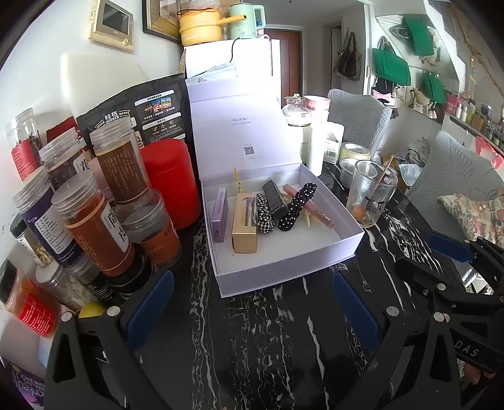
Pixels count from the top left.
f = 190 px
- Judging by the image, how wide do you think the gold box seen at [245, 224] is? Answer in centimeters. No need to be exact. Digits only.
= 4
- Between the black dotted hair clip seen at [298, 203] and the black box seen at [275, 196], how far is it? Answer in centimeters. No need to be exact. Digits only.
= 4
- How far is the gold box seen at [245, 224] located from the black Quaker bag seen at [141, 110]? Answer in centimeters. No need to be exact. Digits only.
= 29
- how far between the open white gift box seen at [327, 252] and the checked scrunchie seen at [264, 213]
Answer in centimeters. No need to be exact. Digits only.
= 13
